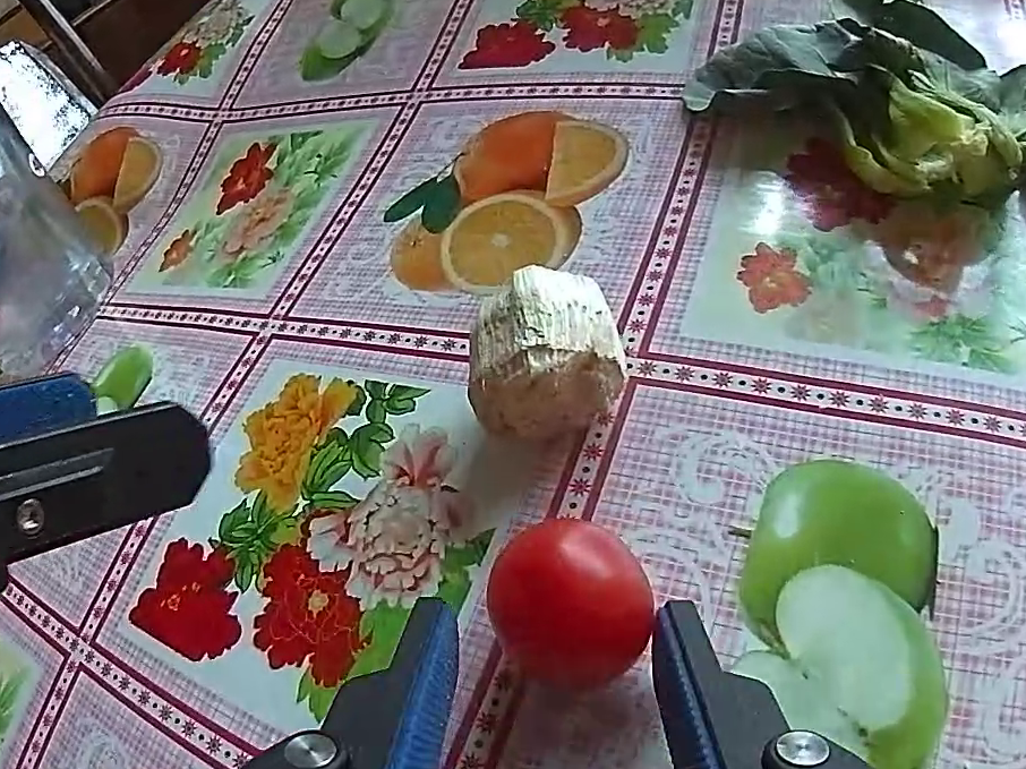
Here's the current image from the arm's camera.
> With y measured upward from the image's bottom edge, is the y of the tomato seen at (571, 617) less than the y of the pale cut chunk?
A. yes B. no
A. yes
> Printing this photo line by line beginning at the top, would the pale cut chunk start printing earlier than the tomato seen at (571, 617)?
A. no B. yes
B. yes
